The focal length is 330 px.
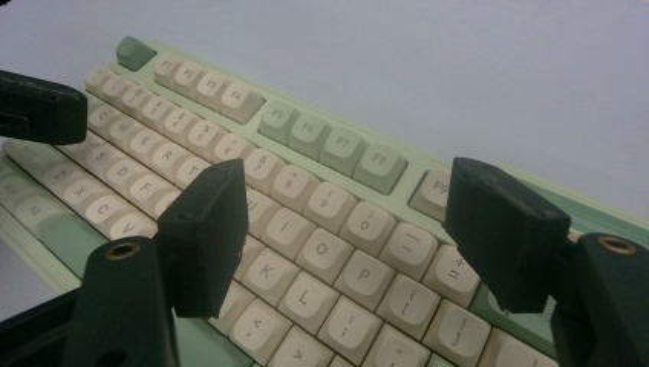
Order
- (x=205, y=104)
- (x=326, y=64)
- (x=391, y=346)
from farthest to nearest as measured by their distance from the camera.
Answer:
(x=326, y=64) → (x=205, y=104) → (x=391, y=346)

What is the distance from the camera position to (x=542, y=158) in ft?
0.603

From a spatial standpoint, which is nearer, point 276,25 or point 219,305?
point 219,305

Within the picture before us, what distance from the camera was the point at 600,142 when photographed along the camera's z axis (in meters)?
0.185

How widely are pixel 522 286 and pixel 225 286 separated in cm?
6.6

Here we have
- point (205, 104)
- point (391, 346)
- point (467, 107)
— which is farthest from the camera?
point (467, 107)

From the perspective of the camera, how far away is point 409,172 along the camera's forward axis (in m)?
0.150

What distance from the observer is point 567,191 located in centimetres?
13.7

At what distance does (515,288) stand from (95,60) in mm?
331

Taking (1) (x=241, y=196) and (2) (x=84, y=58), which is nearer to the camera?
(1) (x=241, y=196)

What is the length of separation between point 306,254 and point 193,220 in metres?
0.073

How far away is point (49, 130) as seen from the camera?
5.85 inches

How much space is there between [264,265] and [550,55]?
0.771 ft

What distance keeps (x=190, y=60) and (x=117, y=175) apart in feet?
0.292

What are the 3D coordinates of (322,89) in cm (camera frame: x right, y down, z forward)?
(-0.1, -6.5, 22.9)

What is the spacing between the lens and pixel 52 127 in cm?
14.8

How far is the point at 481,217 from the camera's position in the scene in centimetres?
8.2

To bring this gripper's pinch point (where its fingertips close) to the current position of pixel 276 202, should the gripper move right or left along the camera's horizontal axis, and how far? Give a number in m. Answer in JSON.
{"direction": "left", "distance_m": 0.030}

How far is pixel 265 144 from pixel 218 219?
9.8 centimetres

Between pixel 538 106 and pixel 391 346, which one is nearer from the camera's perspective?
pixel 391 346

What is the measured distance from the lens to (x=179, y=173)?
16.1 centimetres

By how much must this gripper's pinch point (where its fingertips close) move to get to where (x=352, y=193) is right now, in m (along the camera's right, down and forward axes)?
(0.004, -0.002, 0.036)

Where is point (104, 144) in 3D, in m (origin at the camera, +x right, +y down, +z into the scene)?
(-0.118, -0.021, 0.178)

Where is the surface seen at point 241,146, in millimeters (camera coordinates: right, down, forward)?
(-40, -18, 160)

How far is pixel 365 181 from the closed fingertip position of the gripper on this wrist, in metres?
0.038

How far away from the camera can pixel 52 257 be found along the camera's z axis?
0.497 feet

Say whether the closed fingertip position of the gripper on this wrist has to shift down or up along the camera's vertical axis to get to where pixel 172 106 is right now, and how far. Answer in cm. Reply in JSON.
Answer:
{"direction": "up", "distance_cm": 4.9}
